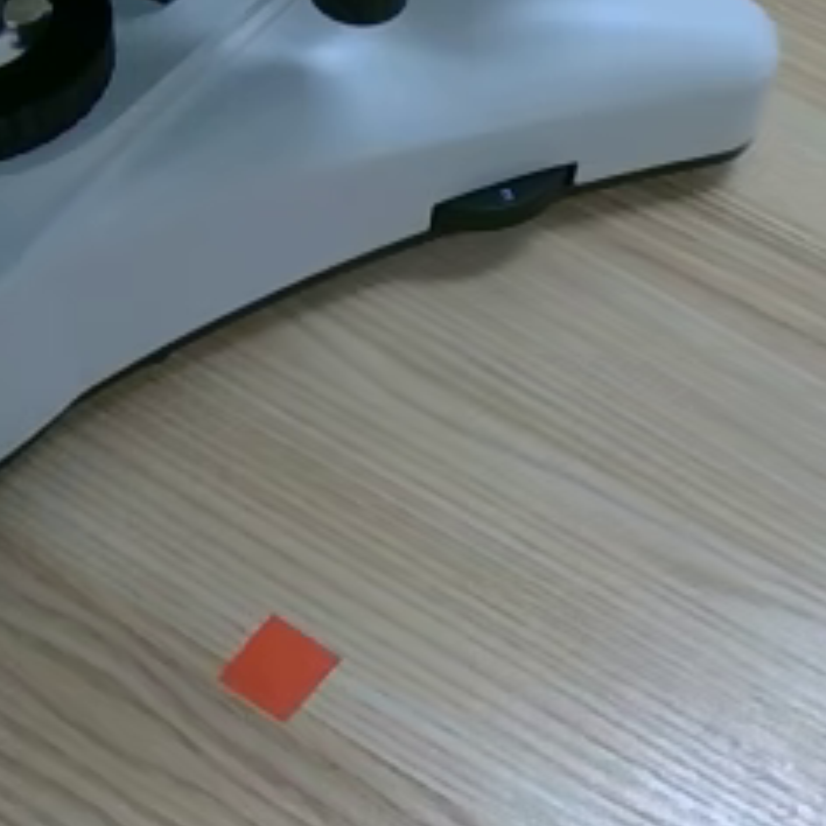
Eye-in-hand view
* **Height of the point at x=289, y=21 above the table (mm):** 67
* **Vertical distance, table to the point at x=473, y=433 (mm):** 0
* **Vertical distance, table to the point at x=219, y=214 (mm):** 50
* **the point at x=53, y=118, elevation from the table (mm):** 79
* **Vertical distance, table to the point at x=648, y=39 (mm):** 47
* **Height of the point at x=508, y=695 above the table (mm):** 0
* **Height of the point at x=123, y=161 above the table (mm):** 68
